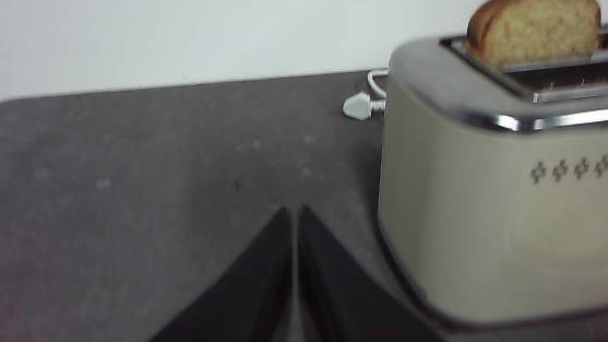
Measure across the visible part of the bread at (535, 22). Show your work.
Actual span ≈ 9.9 cm
Opposite edges: (467, 31), (600, 15)
Span in pixels = √((600 - 467)² + (31 - 15)²) = 134 px
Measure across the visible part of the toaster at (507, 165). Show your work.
Actual span ≈ 17.6 cm
Opposite edges: (507, 67), (507, 321)
Span in pixels = 321 - 67 = 254 px
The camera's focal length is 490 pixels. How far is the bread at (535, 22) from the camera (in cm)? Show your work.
Depth = focal length × actual span / span in pixels = 490 × 9.9 / 134 = 36.2 cm
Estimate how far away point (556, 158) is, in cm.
28.5
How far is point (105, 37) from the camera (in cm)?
72.5
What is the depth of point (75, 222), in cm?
48.7
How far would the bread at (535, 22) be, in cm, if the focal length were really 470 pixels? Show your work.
Depth = focal length × actual span / span in pixels = 470 × 9.9 / 134 = 34.7 cm
